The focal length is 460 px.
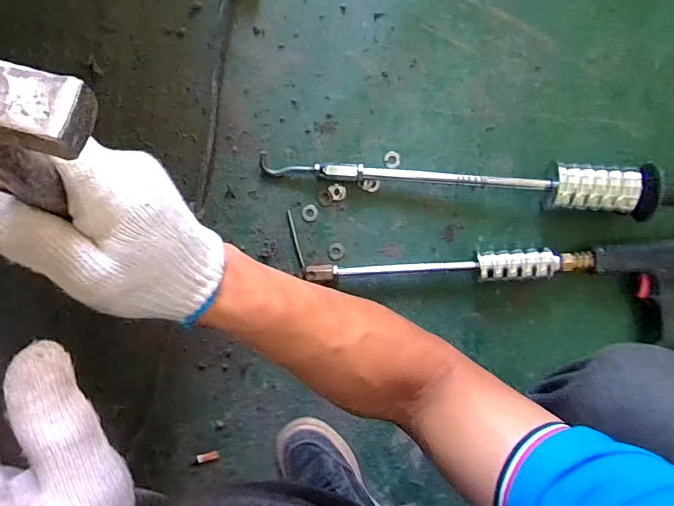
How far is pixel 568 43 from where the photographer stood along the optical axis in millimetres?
627

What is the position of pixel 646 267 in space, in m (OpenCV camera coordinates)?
(0.467, 0.022, 0.694)

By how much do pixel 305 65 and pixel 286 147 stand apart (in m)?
0.121

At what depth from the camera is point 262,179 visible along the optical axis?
68.2 centimetres

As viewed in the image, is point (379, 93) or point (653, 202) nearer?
point (653, 202)

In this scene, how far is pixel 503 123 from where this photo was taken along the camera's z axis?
647mm

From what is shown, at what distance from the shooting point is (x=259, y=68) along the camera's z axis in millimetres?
677

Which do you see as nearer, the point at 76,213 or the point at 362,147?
the point at 76,213

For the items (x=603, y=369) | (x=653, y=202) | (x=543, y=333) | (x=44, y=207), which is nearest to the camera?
(x=44, y=207)

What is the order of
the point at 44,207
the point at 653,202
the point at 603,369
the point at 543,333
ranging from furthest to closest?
the point at 543,333 → the point at 653,202 → the point at 603,369 → the point at 44,207

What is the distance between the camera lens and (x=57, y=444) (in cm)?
19.2

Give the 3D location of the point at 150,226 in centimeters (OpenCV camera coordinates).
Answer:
(-9.2, -1.3, 22.6)

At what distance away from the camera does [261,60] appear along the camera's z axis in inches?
26.60

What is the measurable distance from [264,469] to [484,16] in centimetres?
73.8

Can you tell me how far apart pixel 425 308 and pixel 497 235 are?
14.8 cm

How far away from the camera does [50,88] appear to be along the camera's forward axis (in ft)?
0.463

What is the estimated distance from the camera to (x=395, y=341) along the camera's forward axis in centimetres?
35.8

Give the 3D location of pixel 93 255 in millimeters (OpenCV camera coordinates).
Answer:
(-118, 1, 222)

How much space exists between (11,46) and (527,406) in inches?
32.11

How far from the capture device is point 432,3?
25.76 inches

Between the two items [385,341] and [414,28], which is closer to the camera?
[385,341]

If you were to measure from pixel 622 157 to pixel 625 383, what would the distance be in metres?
0.452

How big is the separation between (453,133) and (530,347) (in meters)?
0.323
